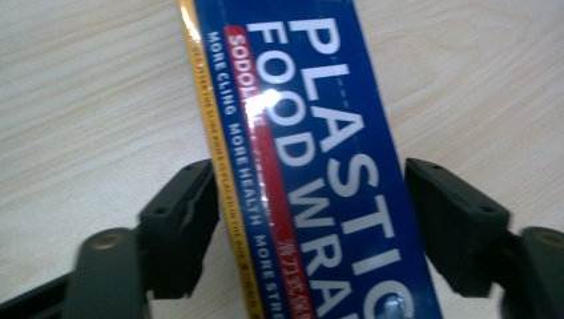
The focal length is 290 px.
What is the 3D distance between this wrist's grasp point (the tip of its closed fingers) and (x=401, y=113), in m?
0.060

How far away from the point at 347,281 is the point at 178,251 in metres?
0.041

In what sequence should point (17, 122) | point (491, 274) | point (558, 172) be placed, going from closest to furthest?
point (491, 274)
point (17, 122)
point (558, 172)

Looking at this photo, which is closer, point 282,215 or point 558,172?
point 282,215

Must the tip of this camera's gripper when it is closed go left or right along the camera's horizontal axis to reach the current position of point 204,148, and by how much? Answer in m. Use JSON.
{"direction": "left", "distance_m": 0.043}

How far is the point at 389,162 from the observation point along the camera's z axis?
0.254 feet

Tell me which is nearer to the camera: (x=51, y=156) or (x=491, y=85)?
(x=51, y=156)

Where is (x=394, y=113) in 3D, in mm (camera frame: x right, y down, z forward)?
(54, -22, 136)

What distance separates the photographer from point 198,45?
7.4 centimetres

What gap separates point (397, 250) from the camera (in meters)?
0.074

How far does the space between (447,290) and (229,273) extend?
0.311 ft

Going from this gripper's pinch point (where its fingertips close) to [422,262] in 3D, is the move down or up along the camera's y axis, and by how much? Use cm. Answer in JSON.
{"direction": "down", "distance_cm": 1.9}

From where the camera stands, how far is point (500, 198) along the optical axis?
13.9cm

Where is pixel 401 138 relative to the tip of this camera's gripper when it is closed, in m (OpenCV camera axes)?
(0.046, -0.016, 0.023)

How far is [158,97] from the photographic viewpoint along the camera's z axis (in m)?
0.122

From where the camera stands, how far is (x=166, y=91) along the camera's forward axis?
12.3cm

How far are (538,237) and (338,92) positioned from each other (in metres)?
0.055

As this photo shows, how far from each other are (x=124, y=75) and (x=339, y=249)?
0.366 ft

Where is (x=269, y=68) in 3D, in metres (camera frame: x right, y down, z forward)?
(-0.003, -0.023, 0.074)

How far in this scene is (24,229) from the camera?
0.109 metres

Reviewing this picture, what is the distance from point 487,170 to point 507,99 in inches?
1.58

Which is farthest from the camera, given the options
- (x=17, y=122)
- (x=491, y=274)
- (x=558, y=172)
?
(x=558, y=172)

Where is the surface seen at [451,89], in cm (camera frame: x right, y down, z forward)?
(8.5, -3.5, 14.2)

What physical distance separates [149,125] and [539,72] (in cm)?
19.7

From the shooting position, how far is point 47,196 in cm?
11.2

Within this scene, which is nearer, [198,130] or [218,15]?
[218,15]

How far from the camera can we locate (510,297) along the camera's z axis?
0.062 m
